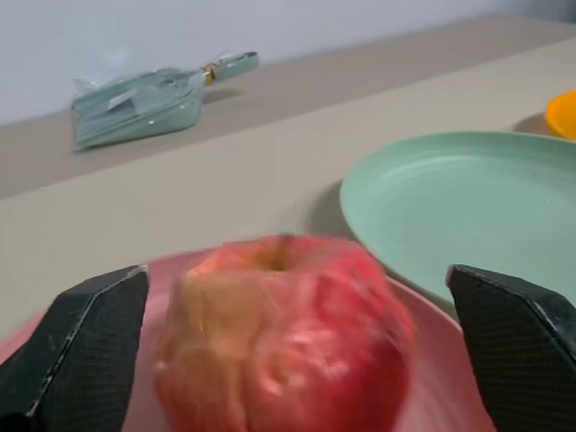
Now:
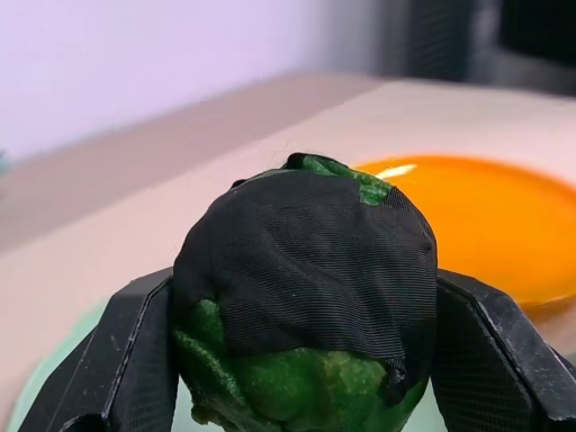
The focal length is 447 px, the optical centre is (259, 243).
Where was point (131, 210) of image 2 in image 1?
[362, 107]
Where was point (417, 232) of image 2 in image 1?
on the gripper
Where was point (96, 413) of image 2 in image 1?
on the gripper
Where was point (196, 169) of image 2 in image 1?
[412, 84]
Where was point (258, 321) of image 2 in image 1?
moved
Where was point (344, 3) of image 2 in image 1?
out of view
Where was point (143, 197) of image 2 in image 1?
[369, 99]
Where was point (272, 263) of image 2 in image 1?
moved
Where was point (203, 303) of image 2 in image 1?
moved
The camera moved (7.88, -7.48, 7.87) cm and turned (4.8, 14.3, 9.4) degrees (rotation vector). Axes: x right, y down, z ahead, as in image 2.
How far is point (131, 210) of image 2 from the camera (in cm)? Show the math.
Match in image 1: (362, 107)
Lens distortion: small
Corrected for the turn = (362, 107) rotated by (-4.8, -14.3, -9.4) degrees = (229, 144)
Disparity in x = 229 - 131 = 98 px
Pixels from centre = 229 - 259 = -30 px
Depth = (focal length * move right - pixels from centre * move ahead) / disparity = (447 * 7.88 - (-30) * 7.87) / 98 = (3522.36 - (-236.1)) / 98 = 3758.46 / 98 = 38.4 cm
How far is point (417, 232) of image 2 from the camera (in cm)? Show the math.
Match in image 1: it moves with the camera, so can't triangulate
Depth ~ 7.9 cm
